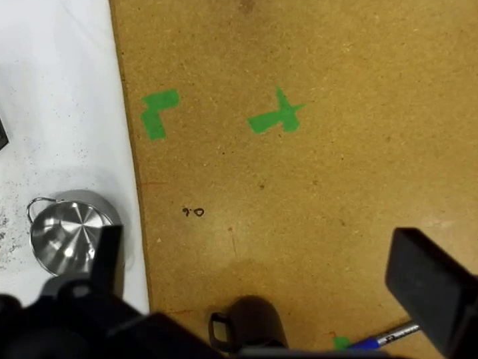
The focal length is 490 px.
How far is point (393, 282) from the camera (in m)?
0.16
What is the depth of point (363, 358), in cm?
9.7
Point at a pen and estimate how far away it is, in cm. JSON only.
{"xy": [377, 341], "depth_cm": 74.2}
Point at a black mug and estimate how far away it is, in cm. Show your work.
Position in the image: (249, 319)
Edge pixels: (208, 328), (280, 320)
Size in pixels = sqrt((280 - 208)**2 + (328 - 320)**2) = 72 px
Real size ~ 10.5 cm
Depth = focal length * real size / size in pixels = 490 * 10.5 / 72 = 71.5 cm
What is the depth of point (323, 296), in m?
0.73
